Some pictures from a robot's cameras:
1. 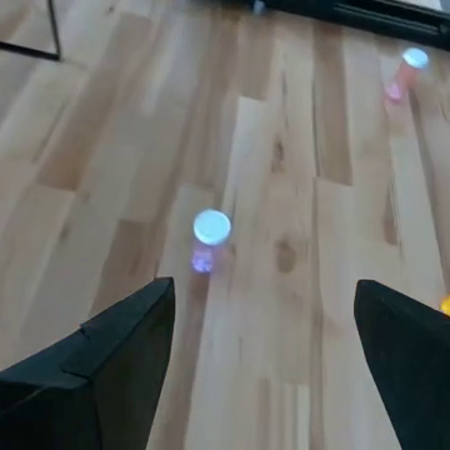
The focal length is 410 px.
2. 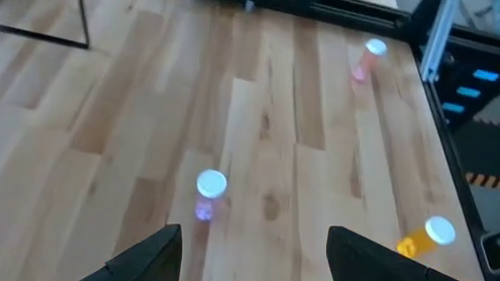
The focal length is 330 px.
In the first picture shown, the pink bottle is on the right.
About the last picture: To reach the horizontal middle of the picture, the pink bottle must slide left.
